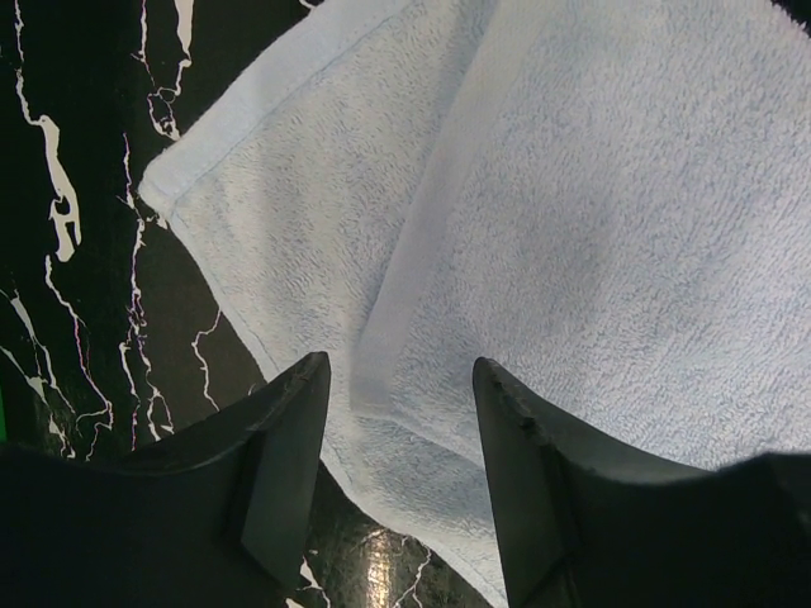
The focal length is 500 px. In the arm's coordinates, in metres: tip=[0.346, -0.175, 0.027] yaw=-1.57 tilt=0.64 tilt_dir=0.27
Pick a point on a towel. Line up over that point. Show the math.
Towel: pixel (559, 189)
Going straight down, the gripper lands at: (412, 352)
Gap right in the image ≈ 0.043 m
Gap up in the image ≈ 0.055 m
Image right, in the arm's axes = (cos(yaw), sin(yaw)) = (cos(-1.57), sin(-1.57)) = (0.001, -1.000)
Image up, in the arm's axes = (-sin(yaw), cos(yaw)) = (1.000, 0.001)
Move = gap right × image right + gap up × image up = 0.043 × (0.001, -1.000) + 0.055 × (1.000, 0.001) = (0.055, -0.043) m
Goal = tip + move = (0.346, -0.175) + (0.055, -0.043) = (0.401, -0.218) m
Distance to move = √(0.055² + (-0.043)²) = 0.070 m
Lined up already (within 0.02 m)? 0.070 ≥ 0.02, so no
